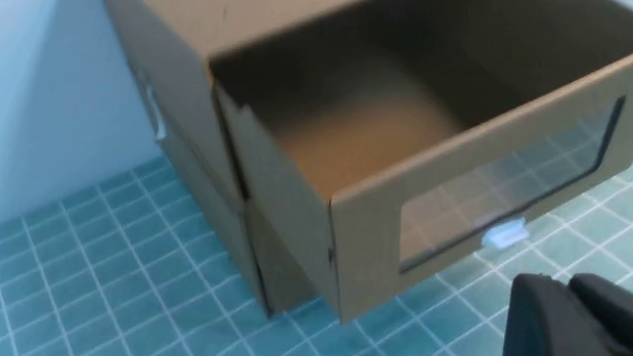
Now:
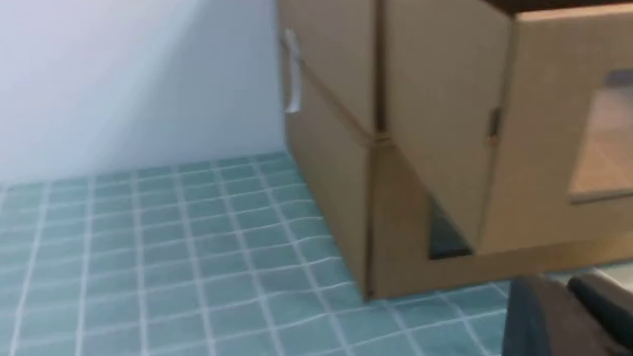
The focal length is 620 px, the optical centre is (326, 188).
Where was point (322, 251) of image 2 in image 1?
[222, 271]
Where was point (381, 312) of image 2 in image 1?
[284, 325]
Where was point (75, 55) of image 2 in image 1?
out of view
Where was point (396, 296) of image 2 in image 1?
[293, 306]
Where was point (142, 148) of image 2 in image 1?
[23, 195]
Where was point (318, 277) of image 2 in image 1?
[225, 302]
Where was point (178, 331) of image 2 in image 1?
out of view
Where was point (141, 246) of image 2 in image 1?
[56, 307]
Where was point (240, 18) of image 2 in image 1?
[80, 54]
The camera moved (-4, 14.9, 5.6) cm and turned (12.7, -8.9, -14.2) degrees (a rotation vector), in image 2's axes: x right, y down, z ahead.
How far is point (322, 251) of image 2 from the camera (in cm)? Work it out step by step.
In image 1: (222, 271)
Lens distortion: small
Corrected for the turn = (222, 271) rotated by (-12.7, 8.9, 14.2) degrees = (281, 396)
Disparity in y = 396 - 251 = 145 px
Pixels from centre = 396 - 188 = 208 px
Depth = (focal length · move down - pixels from centre · move ahead) / disparity = (620 · 14.9 - 208 · 5.6) / 145 = (9238 - 1164.8) / 145 = 8073.2 / 145 = 55.7 cm
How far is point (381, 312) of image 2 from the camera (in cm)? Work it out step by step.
In image 1: (284, 325)
Lens distortion: small
Corrected for the turn = (284, 325) rotated by (-12.7, 8.9, 14.2) degrees = (328, 474)
Disparity in y = 474 - 312 = 162 px
Pixels from centre = 474 - 188 = 286 px
Depth = (focal length · move down - pixels from centre · move ahead) / disparity = (620 · 14.9 - 286 · 5.6) / 162 = (9238 - 1601.6) / 162 = 7636.4 / 162 = 47.1 cm
